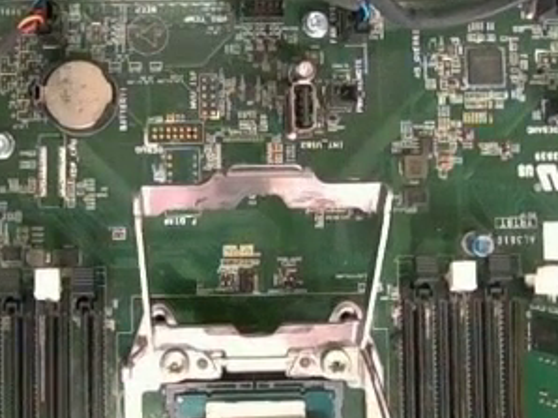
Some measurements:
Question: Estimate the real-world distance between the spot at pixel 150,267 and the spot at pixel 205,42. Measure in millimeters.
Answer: Around 69 millimetres.

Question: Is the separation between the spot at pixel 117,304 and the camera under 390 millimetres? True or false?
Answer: True.

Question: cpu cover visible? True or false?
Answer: True.

